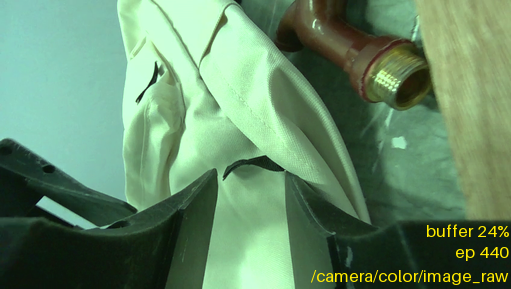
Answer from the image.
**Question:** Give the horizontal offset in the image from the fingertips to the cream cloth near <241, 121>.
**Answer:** Left by 5 mm.

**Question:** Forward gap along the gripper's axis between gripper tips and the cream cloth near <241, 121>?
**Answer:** 22 mm.

